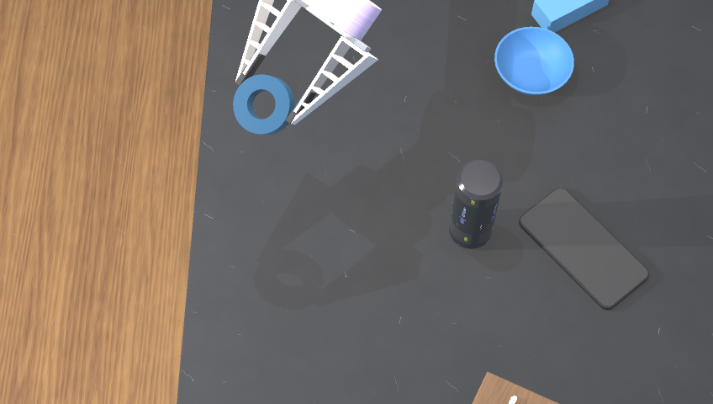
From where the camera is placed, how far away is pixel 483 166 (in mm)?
1977

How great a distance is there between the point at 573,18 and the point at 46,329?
98.6 cm

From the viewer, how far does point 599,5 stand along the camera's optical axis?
2239 millimetres

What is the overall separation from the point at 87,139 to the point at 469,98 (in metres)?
0.878

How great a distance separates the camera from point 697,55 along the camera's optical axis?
2219mm

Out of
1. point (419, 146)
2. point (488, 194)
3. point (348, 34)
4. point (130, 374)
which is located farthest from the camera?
point (130, 374)

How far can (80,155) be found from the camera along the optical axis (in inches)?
110.73

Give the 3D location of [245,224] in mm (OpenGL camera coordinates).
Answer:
(-135, -27, -2083)

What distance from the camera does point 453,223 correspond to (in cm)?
204.5

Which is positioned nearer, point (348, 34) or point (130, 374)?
point (348, 34)

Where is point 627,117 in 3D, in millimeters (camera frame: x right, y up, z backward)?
(346, 108, -2171)

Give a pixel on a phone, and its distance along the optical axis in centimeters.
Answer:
[583,248], 207.2 centimeters

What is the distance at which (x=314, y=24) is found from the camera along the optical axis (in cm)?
222.4

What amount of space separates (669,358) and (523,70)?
1.399 feet

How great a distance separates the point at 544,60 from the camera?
2204 millimetres

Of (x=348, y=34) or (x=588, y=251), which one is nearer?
(x=348, y=34)

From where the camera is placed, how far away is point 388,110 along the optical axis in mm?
2165

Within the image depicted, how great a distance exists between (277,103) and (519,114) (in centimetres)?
46.3
